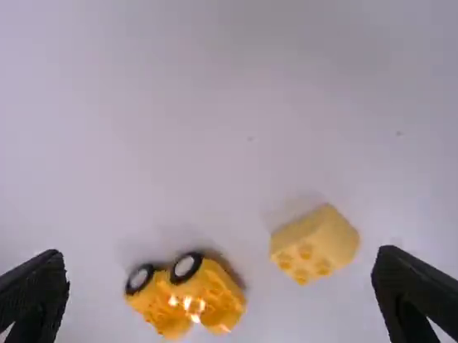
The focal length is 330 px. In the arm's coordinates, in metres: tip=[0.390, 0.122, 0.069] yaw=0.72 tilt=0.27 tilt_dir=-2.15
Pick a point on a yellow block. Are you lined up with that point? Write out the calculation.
Yellow block: at (315, 244)
Spot straight below the gripper: (269, 120)
Offset right in the picture ≈ 0.034 m
Offset up in the picture ≈ -0.070 m
Picture right, in the arm's axes = (cos(yaw), sin(yaw)) = (cos(0.72), sin(0.72)) = (0.752, 0.659)
Picture up, in the arm's axes = (-sin(yaw), cos(yaw)) = (-0.659, 0.752)
Move = offset right · picture right + offset up · picture up = 0.034 · (0.752, 0.659) + (-0.070) · (-0.659, 0.752) = (0.072, -0.030) m
Goal = tip + move = (0.390, 0.122) + (0.072, -0.030) = (0.462, 0.092) m
Length of the move = √(0.072² + (-0.030)²) = 0.078 m
Lined up (within 0.02 m)? 0.078 ≥ 0.02, so no
